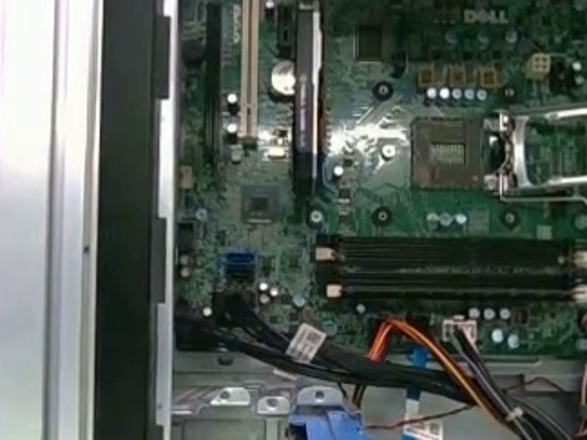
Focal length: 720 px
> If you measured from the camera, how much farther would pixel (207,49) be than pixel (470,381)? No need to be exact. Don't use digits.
seventy-nine millimetres
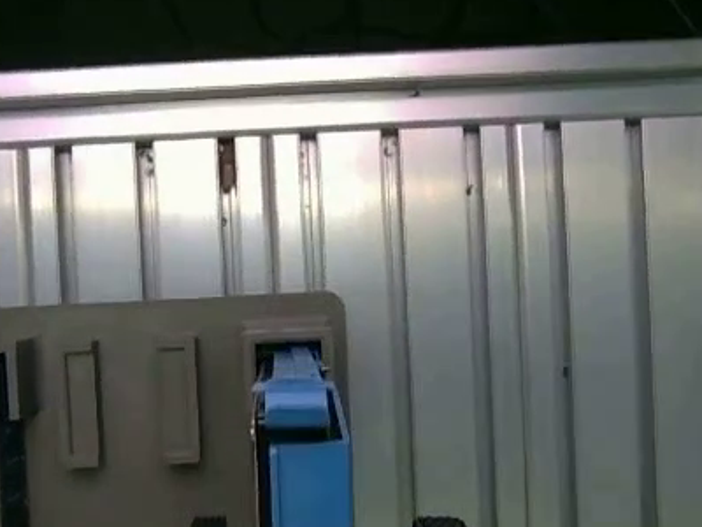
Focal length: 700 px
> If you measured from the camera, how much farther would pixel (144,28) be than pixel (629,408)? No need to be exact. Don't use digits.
seven hundred sixty-four millimetres
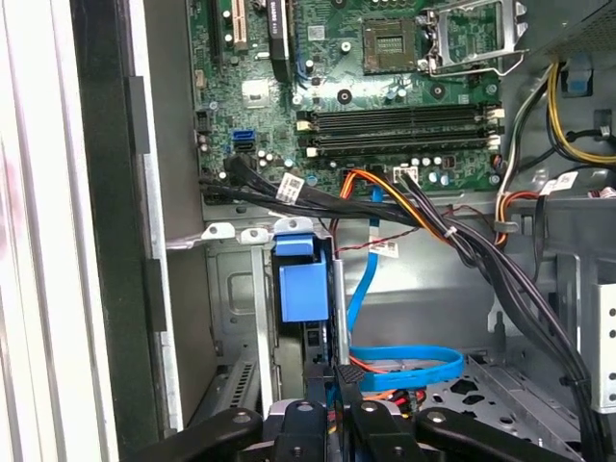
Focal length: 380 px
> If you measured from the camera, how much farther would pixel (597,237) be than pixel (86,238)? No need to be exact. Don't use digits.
fifty-seven millimetres
